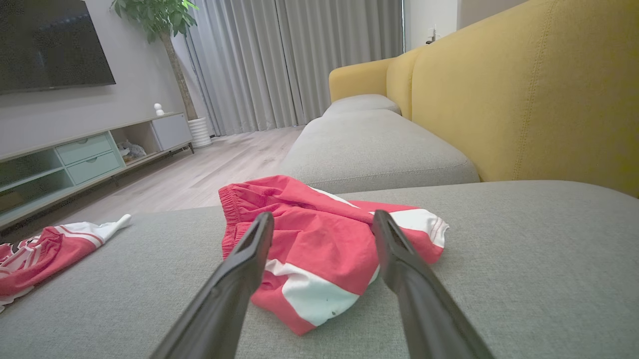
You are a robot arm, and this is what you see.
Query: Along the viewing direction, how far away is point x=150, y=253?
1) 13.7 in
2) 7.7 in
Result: 1) 13.7 in
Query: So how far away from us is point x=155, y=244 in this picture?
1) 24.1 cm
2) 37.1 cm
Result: 2) 37.1 cm
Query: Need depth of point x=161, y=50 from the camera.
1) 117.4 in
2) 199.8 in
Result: 1) 117.4 in
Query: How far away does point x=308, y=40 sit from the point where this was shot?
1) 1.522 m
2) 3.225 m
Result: 2) 3.225 m
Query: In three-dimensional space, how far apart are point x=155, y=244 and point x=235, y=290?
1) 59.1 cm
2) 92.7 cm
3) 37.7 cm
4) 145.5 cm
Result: 3) 37.7 cm
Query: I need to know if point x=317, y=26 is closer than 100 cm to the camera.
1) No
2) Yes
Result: 1) No
